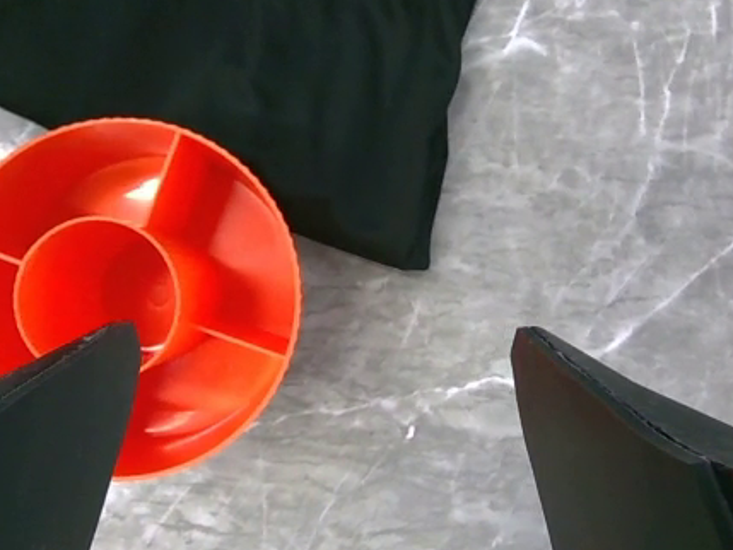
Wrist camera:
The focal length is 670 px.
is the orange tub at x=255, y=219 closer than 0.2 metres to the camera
No
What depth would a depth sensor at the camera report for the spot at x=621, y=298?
0.382 metres
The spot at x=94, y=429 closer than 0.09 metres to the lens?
No
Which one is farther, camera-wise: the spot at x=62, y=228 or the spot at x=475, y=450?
The spot at x=475, y=450
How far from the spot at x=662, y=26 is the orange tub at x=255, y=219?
0.259 metres
